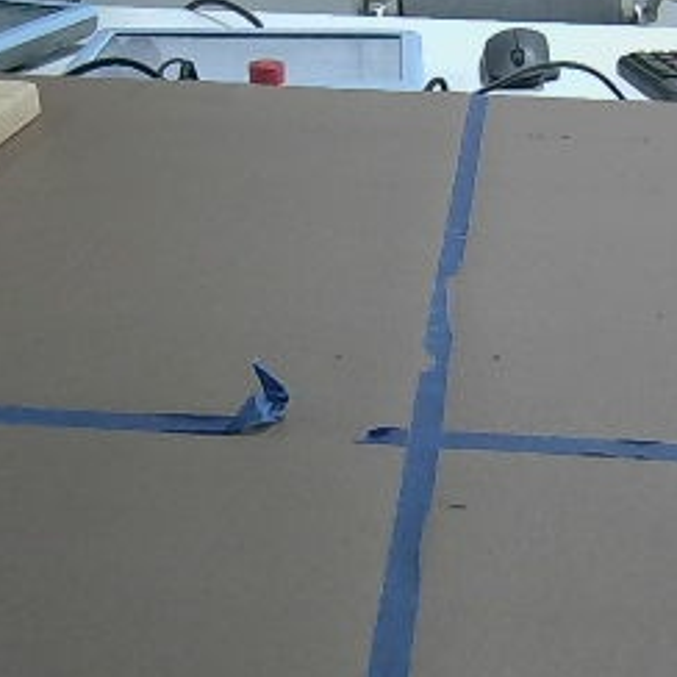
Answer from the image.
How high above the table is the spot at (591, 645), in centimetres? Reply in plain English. Its height is 0.0 cm.
